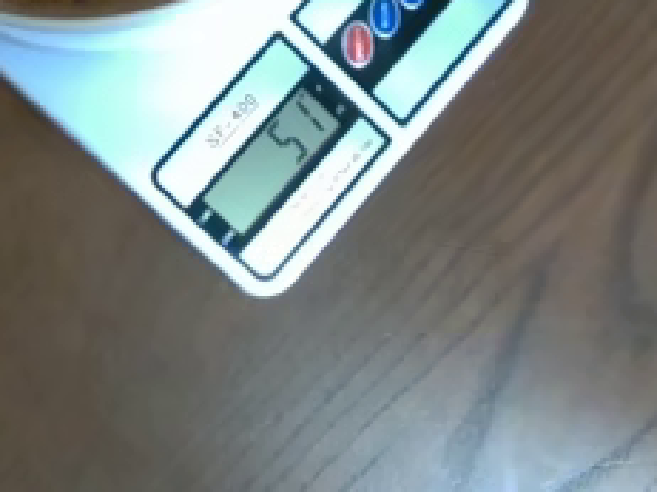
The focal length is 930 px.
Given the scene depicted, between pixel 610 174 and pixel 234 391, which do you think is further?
pixel 610 174

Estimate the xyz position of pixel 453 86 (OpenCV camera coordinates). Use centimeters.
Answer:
(4.3, -5.7, 33.2)

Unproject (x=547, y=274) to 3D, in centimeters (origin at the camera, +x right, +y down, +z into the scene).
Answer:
(7.9, 1.0, 35.2)

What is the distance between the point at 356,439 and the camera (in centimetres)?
33.5

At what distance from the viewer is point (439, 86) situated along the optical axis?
330mm

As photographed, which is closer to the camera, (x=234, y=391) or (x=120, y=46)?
(x=120, y=46)

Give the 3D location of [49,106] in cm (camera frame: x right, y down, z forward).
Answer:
(-9.2, -4.6, 29.5)

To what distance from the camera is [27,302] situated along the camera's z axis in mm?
313

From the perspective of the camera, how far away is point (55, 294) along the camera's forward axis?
0.315 m

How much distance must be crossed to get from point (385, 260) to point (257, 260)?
0.169ft

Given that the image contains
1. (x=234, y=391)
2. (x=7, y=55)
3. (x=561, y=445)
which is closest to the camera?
(x=7, y=55)

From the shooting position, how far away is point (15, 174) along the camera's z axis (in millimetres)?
314

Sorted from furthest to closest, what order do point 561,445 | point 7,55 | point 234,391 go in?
point 561,445 → point 234,391 → point 7,55

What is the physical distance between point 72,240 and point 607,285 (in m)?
0.197

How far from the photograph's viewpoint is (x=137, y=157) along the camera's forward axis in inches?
11.87

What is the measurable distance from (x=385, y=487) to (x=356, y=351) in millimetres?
49

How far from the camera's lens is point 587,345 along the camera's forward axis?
1.162 feet

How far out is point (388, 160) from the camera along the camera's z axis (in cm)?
32.5

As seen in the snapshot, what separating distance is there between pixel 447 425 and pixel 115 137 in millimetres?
157

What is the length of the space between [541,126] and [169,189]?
143 mm

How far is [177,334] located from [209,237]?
1.54 inches

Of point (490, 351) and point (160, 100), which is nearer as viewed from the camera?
point (160, 100)

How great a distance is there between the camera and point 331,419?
0.334m
